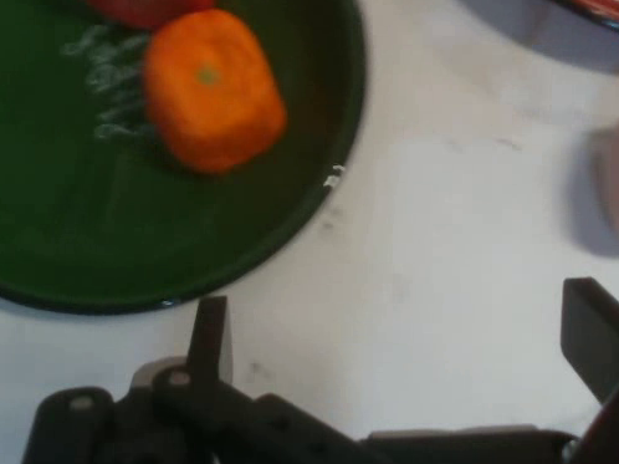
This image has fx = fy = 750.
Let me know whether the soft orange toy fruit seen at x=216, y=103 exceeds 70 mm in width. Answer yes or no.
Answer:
No.
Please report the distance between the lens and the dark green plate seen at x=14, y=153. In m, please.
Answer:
About 0.346 m.
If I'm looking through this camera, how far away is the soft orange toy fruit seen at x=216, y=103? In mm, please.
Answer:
About 303 mm.
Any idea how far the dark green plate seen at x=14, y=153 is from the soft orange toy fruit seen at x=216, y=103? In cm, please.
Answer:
About 10.6 cm.
